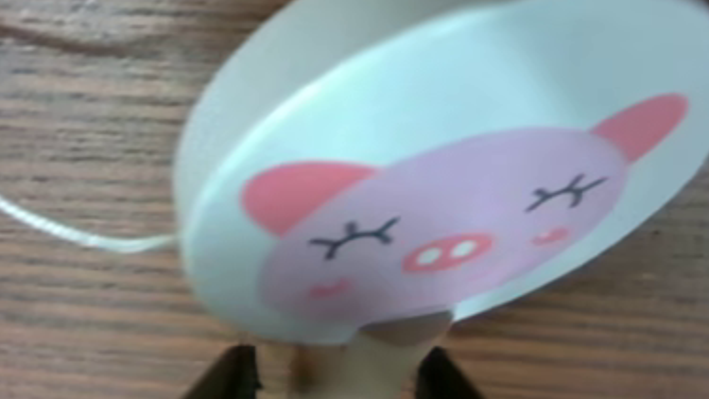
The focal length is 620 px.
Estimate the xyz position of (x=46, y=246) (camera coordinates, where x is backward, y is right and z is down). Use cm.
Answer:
(-8.5, -4.3, 0.6)

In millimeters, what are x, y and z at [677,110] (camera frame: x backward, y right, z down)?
(-49, 26, -7)

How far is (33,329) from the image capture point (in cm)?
10.2

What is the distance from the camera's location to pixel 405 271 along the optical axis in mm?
59

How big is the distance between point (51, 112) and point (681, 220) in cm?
7.7

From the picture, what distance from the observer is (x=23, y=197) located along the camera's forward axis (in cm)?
7.7

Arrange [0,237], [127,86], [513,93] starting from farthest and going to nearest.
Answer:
1. [0,237]
2. [127,86]
3. [513,93]

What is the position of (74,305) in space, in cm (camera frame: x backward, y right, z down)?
(-9.6, -4.4, 1.7)

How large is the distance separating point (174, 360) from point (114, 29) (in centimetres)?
6.9

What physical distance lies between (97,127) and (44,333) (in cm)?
5.3

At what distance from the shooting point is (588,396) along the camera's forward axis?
4.69 inches

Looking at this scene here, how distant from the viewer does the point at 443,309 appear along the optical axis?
2.73 inches

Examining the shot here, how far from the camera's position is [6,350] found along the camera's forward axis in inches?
4.26

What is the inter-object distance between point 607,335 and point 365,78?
0.081 m

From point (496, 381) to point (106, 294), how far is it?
0.069m

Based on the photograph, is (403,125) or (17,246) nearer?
(403,125)

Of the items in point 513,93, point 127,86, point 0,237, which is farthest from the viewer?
point 0,237

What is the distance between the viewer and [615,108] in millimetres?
47

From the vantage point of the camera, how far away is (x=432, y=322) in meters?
0.070

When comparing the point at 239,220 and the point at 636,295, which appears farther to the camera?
the point at 636,295

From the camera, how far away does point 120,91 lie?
0.064 m
